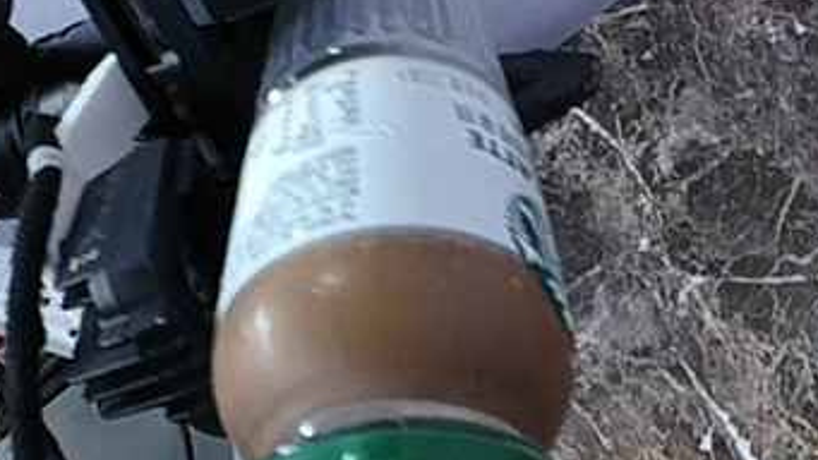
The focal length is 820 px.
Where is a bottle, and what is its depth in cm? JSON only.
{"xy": [392, 348], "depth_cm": 9.5}
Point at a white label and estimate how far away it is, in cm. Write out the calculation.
Position in the image: (385, 140)
Edge pixels: (241, 180), (538, 192)
Apparent size = √((538 − 241)² + (192 − 180)²) = 297 px
Physical size ≈ 4.8 cm
Distance = focal length × physical size ÷ apparent size = 820 × 4.8 ÷ 297 = 13.3 cm
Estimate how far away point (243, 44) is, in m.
0.187
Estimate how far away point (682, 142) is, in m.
0.460
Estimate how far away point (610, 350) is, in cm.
41.9
